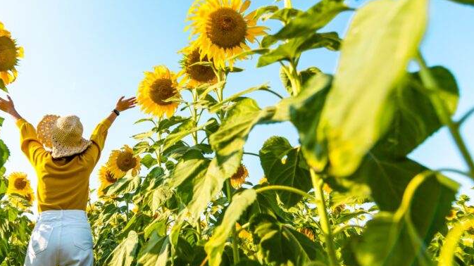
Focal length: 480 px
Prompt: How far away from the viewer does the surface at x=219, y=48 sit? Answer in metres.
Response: 2.260 metres

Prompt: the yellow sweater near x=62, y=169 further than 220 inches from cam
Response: No

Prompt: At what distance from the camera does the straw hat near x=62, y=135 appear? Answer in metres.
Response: 2.999 metres

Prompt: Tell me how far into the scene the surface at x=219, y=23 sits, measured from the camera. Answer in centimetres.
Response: 223.7 centimetres

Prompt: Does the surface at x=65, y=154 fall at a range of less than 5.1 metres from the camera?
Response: Yes

